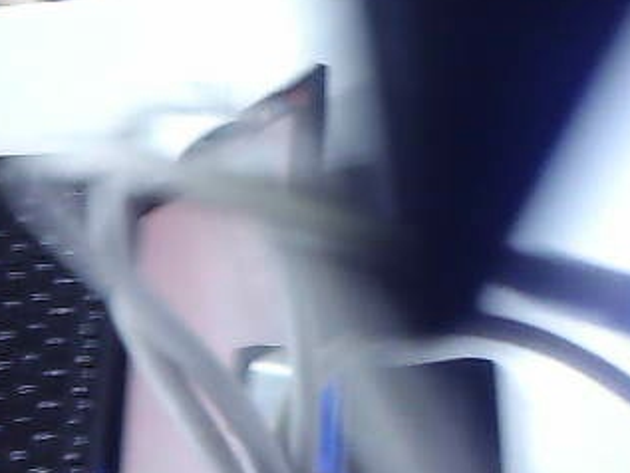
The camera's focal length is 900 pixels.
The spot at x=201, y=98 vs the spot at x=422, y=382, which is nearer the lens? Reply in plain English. Of the spot at x=201, y=98 and the spot at x=422, y=382, the camera is closer to the spot at x=422, y=382.
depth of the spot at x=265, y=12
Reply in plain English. The camera is separated from the spot at x=265, y=12 by 58.3 cm.
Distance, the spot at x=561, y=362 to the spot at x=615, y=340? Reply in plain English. The real-world distance between the spot at x=561, y=362 and the spot at x=615, y=340 is approximately 2.8 cm.
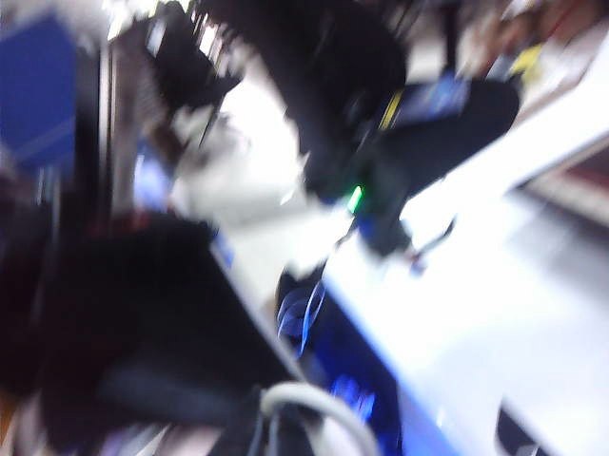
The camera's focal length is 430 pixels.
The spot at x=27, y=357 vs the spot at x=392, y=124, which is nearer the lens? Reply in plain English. Of the spot at x=27, y=357 and the spot at x=392, y=124, the camera is closer to the spot at x=27, y=357.
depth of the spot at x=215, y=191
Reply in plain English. The camera is separated from the spot at x=215, y=191 by 305.3 cm.
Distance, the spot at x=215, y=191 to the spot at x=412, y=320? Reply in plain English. The real-world distance between the spot at x=215, y=191 and the spot at x=412, y=320 is approximately 277.6 cm.
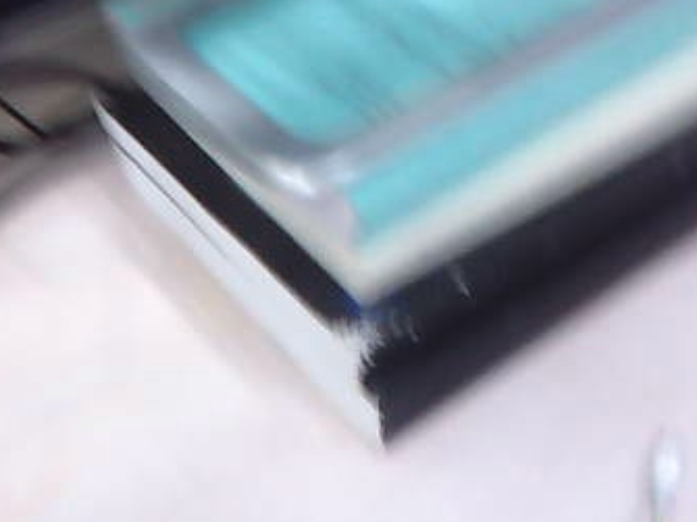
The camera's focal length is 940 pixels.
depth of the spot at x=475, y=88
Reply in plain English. The camera is separated from the spot at x=475, y=88 by 38.2 cm.
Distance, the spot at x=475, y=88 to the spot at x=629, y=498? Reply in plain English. The real-world distance between the spot at x=475, y=88 and the spot at x=629, y=498 is approximately 17.0 cm.
